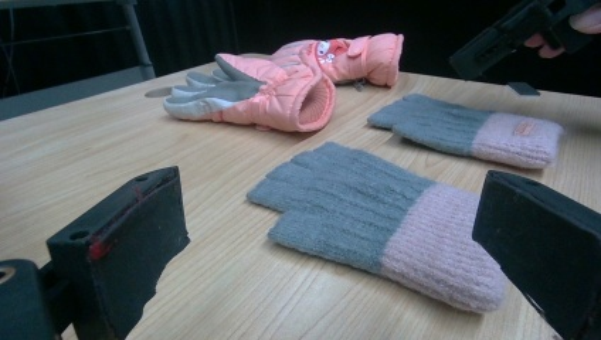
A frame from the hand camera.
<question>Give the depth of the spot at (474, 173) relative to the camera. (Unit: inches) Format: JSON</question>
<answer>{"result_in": 9.2}</answer>
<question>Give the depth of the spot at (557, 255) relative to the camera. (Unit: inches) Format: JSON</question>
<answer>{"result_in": 2.6}</answer>
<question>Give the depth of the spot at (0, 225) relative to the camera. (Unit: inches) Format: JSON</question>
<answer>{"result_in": 8.3}</answer>
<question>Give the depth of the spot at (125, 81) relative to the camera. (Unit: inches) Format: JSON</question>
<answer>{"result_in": 43.5}</answer>
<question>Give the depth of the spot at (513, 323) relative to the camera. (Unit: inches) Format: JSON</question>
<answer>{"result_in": 5.3}</answer>
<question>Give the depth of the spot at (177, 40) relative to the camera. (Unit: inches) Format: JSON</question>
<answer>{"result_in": 44.1}</answer>
